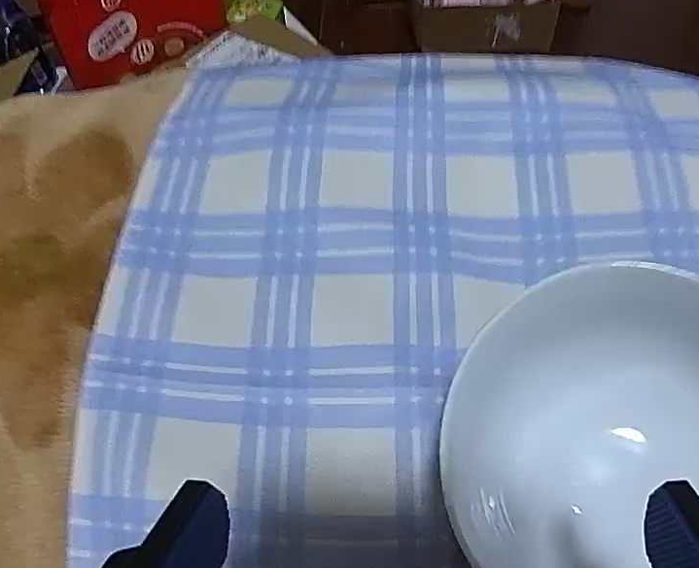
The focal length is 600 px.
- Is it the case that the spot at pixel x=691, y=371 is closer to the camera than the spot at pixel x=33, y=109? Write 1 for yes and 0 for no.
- 1
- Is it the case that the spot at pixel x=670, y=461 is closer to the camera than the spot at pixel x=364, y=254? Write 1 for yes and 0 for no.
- 1
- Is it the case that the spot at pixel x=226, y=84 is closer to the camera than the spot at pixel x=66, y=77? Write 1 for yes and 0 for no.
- 1
